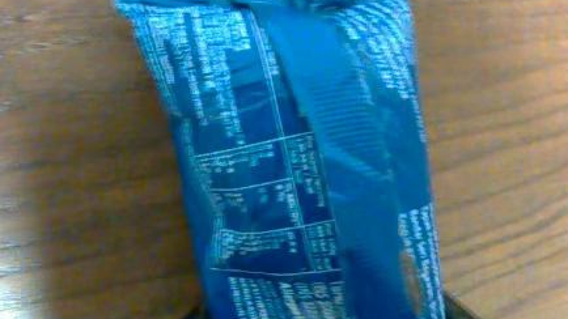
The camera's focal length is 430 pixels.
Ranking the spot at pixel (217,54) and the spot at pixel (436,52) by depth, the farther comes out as the spot at pixel (436,52).
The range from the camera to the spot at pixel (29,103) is 86 millimetres.
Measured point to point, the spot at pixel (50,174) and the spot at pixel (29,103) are 14 millimetres apart.
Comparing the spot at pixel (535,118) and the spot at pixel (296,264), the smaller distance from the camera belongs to the spot at pixel (296,264).
